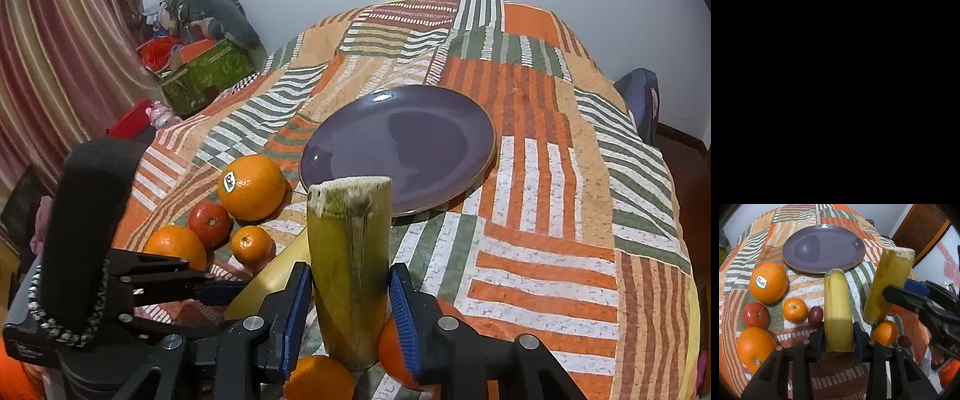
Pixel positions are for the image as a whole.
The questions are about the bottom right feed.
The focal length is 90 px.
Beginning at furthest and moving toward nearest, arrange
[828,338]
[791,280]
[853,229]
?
[853,229], [791,280], [828,338]

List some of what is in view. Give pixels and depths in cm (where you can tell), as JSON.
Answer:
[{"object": "grape", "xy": [815, 315], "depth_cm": 11.2}, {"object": "patchwork tablecloth", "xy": [803, 288], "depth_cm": 14.0}, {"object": "mandarin", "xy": [795, 309], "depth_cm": 10.3}, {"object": "purple plate", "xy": [822, 247], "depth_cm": 18.4}, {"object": "tomato", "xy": [755, 314]}]

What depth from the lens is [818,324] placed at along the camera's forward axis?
113 millimetres

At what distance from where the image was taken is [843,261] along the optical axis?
0.561 ft

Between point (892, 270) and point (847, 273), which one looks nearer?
point (892, 270)

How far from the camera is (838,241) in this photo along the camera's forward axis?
0.20 meters

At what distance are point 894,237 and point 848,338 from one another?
231.7cm

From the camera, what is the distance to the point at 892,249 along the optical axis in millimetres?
65

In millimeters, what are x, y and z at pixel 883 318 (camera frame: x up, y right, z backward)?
(-25, 61, -119)

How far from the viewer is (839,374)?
8.8cm

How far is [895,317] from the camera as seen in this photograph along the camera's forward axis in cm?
14.5

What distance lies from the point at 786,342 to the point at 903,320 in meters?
0.20

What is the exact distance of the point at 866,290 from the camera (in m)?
0.15

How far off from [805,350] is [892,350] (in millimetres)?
76

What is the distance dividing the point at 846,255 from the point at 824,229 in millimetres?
125

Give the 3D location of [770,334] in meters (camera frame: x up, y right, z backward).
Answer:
(-0.043, -0.090, -0.088)

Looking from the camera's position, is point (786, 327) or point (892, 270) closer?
point (892, 270)

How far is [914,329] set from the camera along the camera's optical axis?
0.14m
